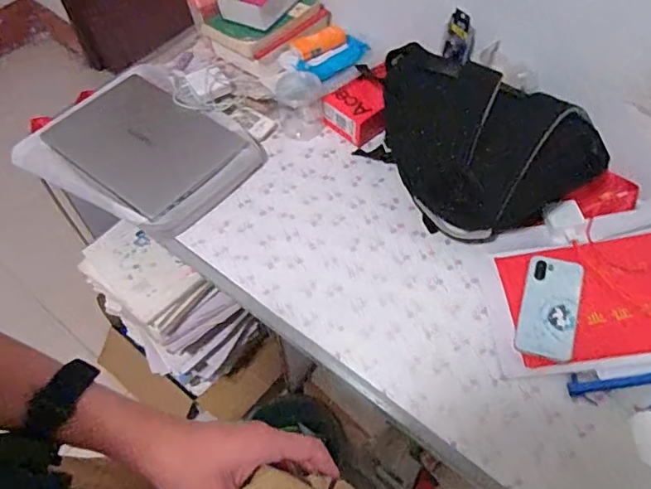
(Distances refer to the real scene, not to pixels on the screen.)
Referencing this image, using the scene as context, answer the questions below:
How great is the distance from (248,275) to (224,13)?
58.8 cm

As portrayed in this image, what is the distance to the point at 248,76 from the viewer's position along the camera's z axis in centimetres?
112.7

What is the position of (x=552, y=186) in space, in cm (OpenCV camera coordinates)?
(35.9, -9.3, 83.8)

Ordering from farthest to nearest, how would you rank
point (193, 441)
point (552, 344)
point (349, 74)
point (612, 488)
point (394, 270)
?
point (349, 74) → point (394, 270) → point (552, 344) → point (612, 488) → point (193, 441)

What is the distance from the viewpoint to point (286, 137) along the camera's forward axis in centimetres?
108.5

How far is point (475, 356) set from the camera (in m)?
0.796

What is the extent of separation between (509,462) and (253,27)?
0.937 metres

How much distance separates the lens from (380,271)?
2.925 feet

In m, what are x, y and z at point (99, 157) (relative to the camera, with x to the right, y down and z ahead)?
(-0.454, -0.174, 1.065)

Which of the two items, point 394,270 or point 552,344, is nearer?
point 552,344

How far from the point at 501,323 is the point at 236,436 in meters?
0.547

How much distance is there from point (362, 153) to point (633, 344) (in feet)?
1.855

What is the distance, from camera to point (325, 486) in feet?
1.299

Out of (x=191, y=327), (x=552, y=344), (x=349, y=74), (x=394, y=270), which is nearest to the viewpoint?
(x=552, y=344)

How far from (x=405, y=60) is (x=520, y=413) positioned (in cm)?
62.8

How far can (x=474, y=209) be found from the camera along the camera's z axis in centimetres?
87.2

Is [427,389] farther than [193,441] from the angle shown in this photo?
Yes

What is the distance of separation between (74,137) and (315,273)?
0.588 m

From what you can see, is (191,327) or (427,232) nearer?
(427,232)

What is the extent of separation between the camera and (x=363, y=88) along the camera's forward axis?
1.022 m

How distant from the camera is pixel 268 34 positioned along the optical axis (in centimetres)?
111.5

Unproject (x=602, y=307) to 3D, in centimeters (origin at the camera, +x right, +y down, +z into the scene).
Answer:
(42.1, 9.6, 80.4)

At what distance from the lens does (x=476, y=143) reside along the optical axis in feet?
2.838
